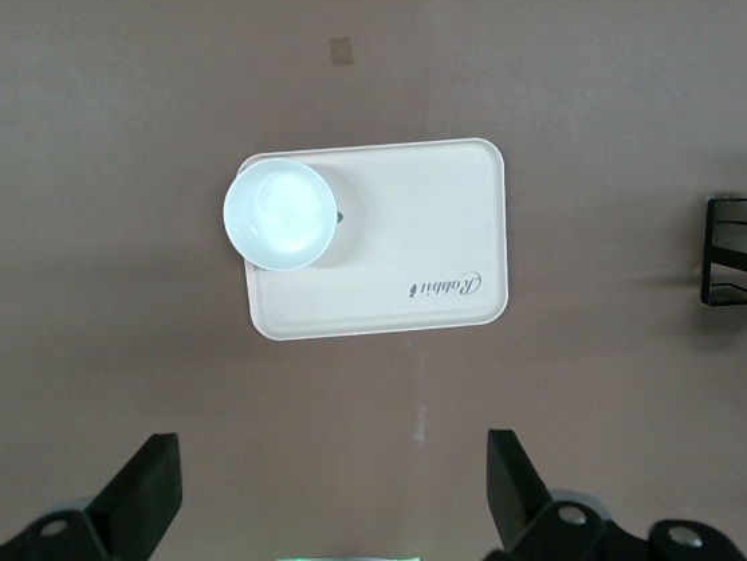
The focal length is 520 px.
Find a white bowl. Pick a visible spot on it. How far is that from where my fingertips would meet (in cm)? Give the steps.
Where the fingertips would meet: at (336, 441), depth ≈ 16.4 cm
White bowl: at (279, 212), depth ≈ 58.4 cm
Ahead = object depth - fingertip depth = 58.4 - 16.4 = 42.0 cm
Right of the fingertips ≈ -9.0 cm
Down from the fingertips ≈ -9.8 cm
Total distance = sqrt(ahead^2 + right^2 + down^2) = sqrt(42.0^2 + (-9.0)^2 + (-9.8)^2) = 44.1 cm
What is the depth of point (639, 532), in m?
0.68
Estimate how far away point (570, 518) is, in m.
0.10
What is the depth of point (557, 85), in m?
0.59
